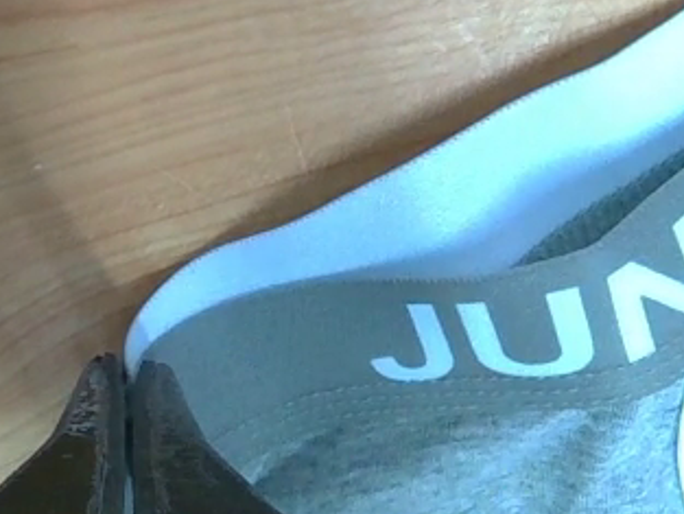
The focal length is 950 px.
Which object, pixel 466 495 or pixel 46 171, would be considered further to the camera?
pixel 466 495

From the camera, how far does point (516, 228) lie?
0.16m

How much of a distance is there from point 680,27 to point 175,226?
0.08m

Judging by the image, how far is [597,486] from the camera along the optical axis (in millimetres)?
183

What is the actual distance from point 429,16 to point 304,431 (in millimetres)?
72

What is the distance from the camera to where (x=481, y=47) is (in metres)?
0.15

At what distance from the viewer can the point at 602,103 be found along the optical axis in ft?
0.50

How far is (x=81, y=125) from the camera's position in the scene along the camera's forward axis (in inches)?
5.43

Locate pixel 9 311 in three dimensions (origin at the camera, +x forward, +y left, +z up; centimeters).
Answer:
(15.1, 5.5, -0.9)

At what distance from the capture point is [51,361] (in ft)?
0.52

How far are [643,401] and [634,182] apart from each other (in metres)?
0.04

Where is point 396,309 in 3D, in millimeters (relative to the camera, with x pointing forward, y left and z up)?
(158, -8, -9)

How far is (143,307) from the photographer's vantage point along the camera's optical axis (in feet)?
0.51

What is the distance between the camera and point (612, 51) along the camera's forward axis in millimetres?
151

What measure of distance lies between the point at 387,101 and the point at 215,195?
0.097 feet

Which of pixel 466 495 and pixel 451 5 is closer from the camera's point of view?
pixel 451 5

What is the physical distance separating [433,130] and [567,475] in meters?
0.07

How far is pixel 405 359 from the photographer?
0.531ft

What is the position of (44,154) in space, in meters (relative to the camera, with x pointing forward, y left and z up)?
(0.139, 0.045, 0.016)

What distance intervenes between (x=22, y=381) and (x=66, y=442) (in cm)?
6.2

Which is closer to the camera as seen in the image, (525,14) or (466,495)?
(525,14)
